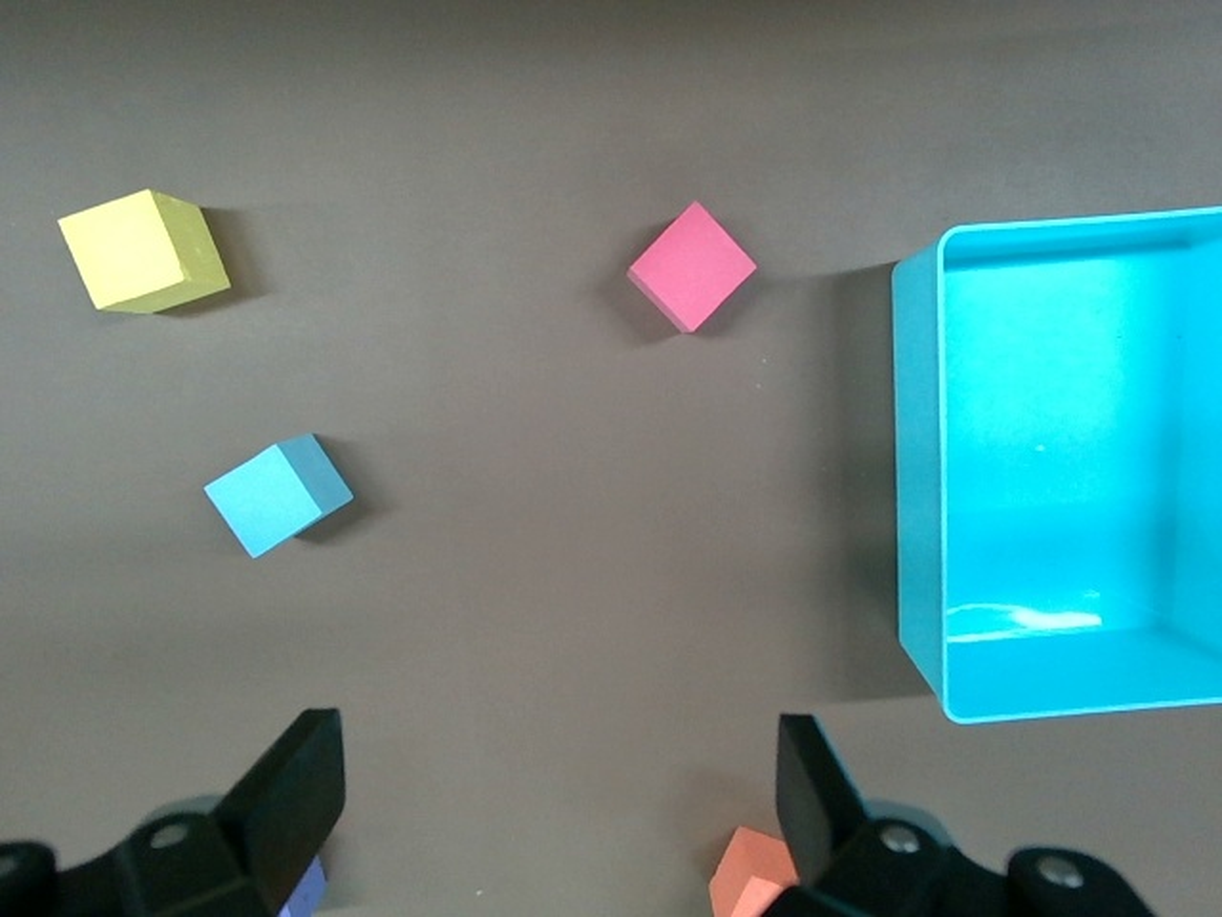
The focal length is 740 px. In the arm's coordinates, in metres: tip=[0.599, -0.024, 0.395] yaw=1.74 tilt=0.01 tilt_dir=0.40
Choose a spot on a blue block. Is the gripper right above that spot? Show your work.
Blue block: pixel (291, 486)
Going straight down, the gripper lands at: (594, 474)
Error right in the picture ≈ -0.201 m
Error up in the picture ≈ 0.003 m
Picture right, in the arm's axes = (cos(yaw), sin(yaw)) = (cos(1.74), sin(1.74)) = (-0.168, 0.986)
Picture up, in the arm's axes = (-sin(yaw), cos(yaw)) = (-0.986, -0.168)
Move = error right * picture right + error up * picture up = -0.201 * (-0.168, 0.986) + 0.003 * (-0.986, -0.168) = (0.031, -0.199) m
New position = tip + move = (0.599, -0.024) + (0.031, -0.199) = (0.630, -0.223) m
Distance to move = sqrt(0.031^2 + (-0.199)^2) = 0.201 m
Lined up (within 0.02 m)? 0.201 >= 0.02, so no
